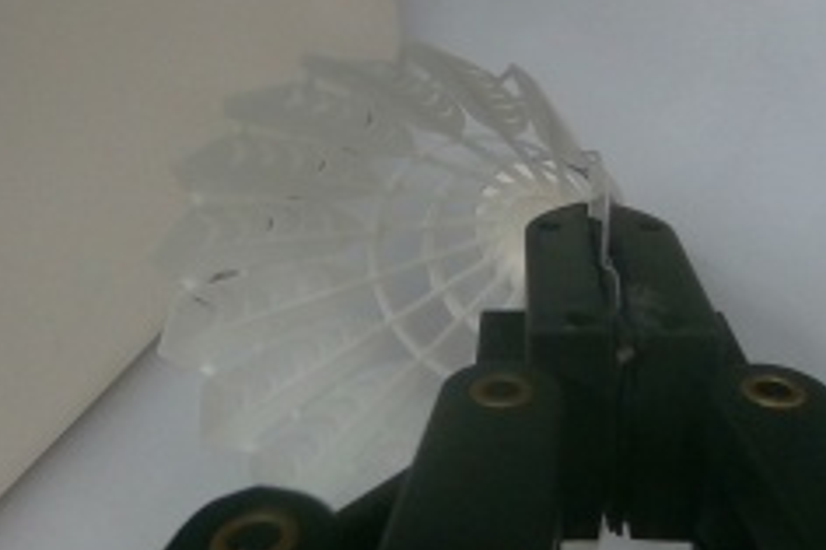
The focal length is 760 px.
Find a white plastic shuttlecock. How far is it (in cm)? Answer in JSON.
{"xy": [379, 176], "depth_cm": 16.4}
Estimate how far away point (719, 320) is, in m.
0.087
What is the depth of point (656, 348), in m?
0.078
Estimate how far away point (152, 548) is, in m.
0.173
